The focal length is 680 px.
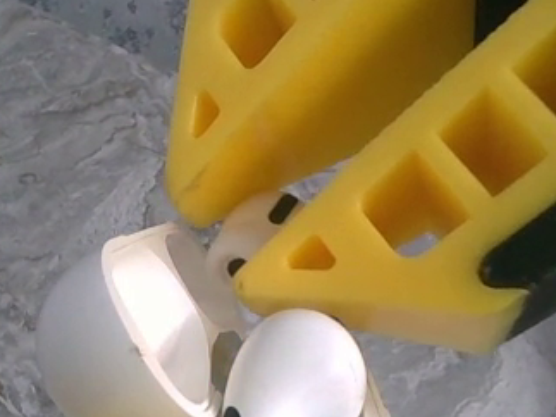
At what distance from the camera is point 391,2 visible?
3.32 inches

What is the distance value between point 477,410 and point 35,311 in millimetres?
287

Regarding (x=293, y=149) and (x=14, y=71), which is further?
(x=14, y=71)

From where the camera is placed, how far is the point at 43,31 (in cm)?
66.1

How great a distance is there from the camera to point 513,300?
0.064 meters

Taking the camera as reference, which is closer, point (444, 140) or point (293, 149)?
point (444, 140)

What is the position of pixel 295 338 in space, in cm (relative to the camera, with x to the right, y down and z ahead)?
(0.2, 1.3, 6.9)

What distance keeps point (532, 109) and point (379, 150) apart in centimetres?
1.6

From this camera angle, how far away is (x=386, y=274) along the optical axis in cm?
7.1

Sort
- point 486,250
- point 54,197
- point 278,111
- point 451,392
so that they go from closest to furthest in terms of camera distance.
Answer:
point 486,250, point 278,111, point 451,392, point 54,197

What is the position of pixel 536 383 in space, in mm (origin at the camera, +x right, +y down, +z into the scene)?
(184, 124, 476)

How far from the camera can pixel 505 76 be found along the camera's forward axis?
68 mm

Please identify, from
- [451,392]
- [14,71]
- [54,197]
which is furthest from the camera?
[14,71]

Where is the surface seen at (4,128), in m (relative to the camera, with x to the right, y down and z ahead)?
(-0.212, -0.062, 0.522)

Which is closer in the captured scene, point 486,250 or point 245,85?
point 486,250

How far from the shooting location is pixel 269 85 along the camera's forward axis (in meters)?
0.086

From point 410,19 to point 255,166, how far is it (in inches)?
1.08

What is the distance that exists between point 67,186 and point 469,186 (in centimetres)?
45.6

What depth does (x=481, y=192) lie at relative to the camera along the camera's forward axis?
0.067 m

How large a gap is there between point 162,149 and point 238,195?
48.3 centimetres

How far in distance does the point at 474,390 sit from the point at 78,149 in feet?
1.128

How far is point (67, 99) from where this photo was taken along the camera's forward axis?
0.580 metres

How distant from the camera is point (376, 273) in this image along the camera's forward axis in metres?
0.071
